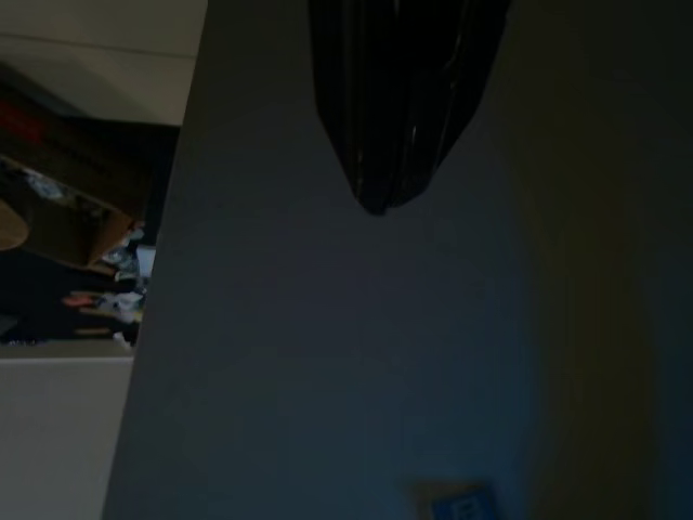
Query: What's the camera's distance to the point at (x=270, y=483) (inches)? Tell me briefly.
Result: The depth of the point at (x=270, y=483) is 10.3 in.
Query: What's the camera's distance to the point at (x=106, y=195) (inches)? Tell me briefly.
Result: The depth of the point at (x=106, y=195) is 33.9 in.
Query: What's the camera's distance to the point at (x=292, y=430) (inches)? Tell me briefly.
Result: The depth of the point at (x=292, y=430) is 11.0 in.
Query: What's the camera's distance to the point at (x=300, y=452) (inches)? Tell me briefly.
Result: The depth of the point at (x=300, y=452) is 10.8 in.
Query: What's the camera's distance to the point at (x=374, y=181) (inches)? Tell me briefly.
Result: The depth of the point at (x=374, y=181) is 3.5 in.
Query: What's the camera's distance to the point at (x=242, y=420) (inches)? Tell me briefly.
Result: The depth of the point at (x=242, y=420) is 10.9 in.
